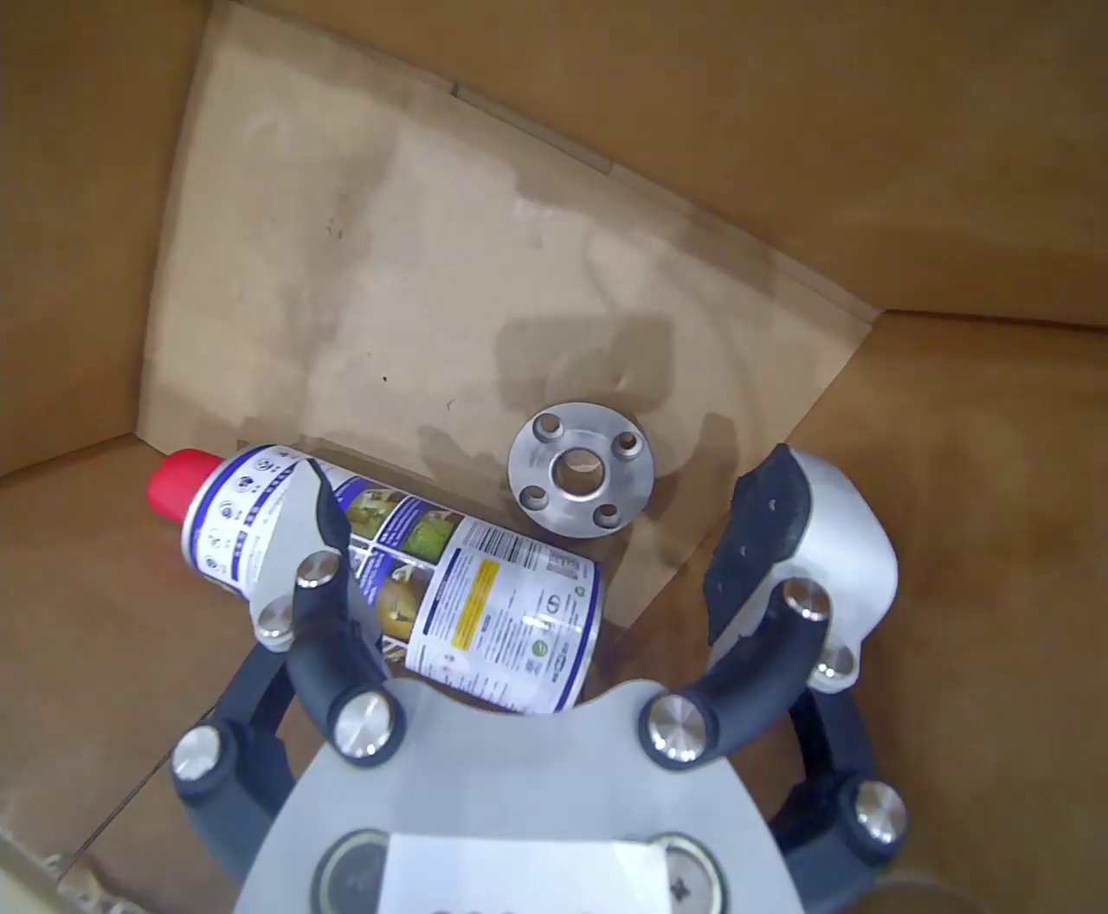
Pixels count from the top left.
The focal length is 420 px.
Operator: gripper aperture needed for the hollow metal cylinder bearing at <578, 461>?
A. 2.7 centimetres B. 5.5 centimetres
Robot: B
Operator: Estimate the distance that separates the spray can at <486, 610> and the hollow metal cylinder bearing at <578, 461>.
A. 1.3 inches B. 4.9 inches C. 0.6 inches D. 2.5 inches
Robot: D
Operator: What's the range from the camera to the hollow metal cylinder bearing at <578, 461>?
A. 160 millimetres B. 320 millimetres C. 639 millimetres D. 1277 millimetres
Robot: A
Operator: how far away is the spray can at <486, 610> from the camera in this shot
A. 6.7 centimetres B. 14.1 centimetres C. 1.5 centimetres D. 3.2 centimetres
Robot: B
